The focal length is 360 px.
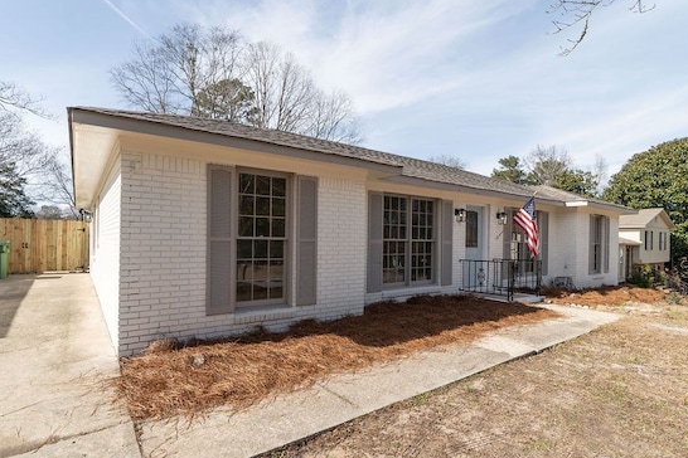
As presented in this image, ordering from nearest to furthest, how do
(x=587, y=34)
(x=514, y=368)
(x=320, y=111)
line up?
(x=587, y=34) < (x=514, y=368) < (x=320, y=111)

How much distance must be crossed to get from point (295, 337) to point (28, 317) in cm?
485

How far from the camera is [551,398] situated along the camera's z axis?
3435 millimetres

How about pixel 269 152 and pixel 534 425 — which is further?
pixel 269 152

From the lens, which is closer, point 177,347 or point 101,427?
point 101,427

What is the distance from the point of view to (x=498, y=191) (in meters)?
8.82

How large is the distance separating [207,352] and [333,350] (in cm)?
147

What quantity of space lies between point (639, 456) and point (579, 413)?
0.63 meters

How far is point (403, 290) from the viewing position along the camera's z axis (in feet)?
24.8

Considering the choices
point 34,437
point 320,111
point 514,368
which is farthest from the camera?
point 320,111

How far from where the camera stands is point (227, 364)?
150 inches

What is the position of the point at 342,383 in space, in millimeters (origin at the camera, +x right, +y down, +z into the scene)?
(-23, 1555, 3576)

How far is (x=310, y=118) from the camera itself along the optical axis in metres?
21.7

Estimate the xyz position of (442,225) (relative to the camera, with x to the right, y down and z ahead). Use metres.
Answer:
(2.25, -0.06, 8.24)

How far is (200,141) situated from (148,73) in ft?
60.9

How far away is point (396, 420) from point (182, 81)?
67.8 ft

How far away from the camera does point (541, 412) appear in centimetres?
314

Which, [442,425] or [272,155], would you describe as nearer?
[442,425]

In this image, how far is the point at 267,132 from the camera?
5.91 m

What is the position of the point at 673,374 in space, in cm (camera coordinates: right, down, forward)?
(386, 171, 421)

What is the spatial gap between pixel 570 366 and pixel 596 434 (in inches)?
68.7

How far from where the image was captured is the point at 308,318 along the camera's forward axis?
546 centimetres

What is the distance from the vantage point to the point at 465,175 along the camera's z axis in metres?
10.9
